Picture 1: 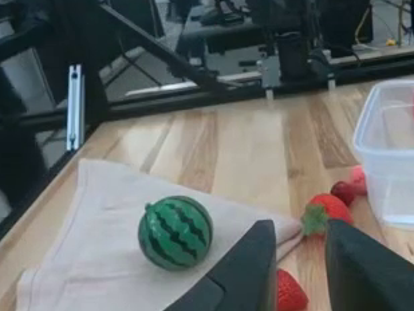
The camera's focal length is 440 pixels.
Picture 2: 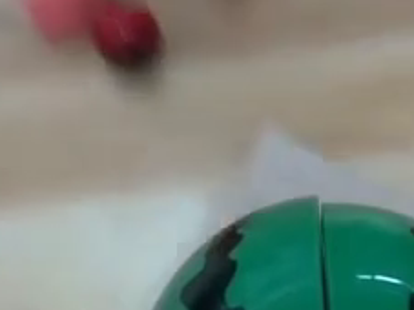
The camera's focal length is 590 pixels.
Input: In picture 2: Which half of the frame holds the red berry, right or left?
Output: left
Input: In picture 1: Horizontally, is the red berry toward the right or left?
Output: right
